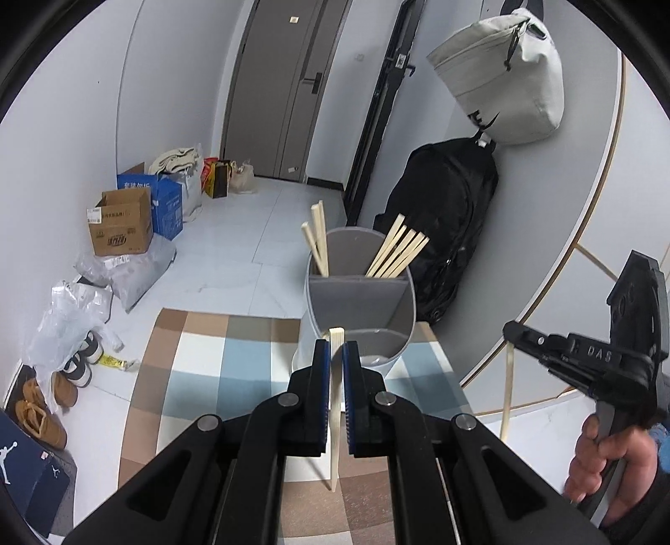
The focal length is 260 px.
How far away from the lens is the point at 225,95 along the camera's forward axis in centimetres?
169.9

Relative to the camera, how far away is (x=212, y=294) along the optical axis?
37.45 inches

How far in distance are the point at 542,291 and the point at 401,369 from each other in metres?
0.263

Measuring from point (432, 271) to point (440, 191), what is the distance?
0.149 m

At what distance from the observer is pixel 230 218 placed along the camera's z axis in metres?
1.471

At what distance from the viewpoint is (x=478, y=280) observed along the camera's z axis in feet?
1.523

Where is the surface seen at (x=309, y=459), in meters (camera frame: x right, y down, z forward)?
(-0.027, 0.181, 0.224)

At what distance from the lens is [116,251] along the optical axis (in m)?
0.755

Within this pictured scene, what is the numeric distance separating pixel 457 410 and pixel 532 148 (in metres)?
0.455

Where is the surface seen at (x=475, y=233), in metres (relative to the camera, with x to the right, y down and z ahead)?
(0.260, -0.097, 0.421)

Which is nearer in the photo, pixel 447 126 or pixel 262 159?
pixel 447 126

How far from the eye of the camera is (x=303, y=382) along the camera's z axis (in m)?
0.090

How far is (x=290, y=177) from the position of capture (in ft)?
7.645

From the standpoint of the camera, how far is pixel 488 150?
392 mm

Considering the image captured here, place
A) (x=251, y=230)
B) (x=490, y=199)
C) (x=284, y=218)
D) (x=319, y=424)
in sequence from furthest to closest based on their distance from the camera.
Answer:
(x=284, y=218), (x=251, y=230), (x=490, y=199), (x=319, y=424)

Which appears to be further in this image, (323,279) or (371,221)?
(371,221)

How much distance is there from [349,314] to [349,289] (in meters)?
0.031
